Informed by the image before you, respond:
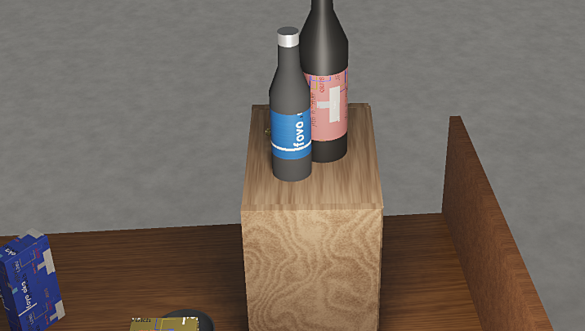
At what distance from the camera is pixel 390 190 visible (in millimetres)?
2896

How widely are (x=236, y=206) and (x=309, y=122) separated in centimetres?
163.2

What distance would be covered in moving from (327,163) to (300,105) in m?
0.141

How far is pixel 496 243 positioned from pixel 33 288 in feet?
2.456

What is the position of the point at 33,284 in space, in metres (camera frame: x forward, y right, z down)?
(1.407, -0.423, 0.194)

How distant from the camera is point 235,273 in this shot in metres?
1.573

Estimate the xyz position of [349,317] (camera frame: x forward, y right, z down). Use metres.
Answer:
(1.327, 0.088, 0.235)

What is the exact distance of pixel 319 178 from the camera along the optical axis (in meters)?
1.280

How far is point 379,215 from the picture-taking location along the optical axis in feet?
3.995

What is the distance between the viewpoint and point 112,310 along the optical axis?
1499 mm

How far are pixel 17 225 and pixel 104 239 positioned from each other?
1238 mm

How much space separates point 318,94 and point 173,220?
1.621 m

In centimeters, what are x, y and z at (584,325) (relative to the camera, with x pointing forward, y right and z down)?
(234.3, 80.0, 43.9)

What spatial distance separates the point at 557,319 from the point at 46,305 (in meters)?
1.482

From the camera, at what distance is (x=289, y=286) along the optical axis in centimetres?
129.4

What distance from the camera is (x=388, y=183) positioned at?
2932 millimetres

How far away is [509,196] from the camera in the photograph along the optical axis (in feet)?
9.354

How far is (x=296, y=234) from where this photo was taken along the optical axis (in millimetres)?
1239
